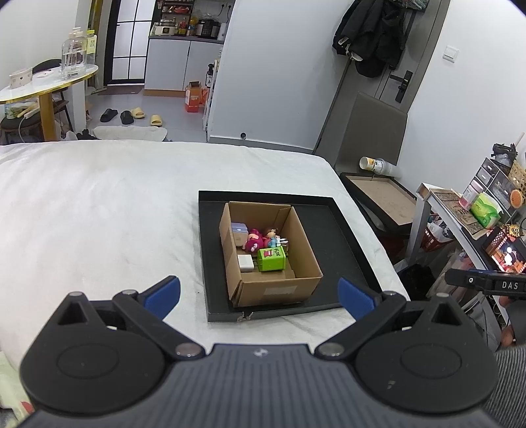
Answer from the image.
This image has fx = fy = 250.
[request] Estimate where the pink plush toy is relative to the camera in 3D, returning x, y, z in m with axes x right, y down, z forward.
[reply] (-0.015, 0.048, 0.523)
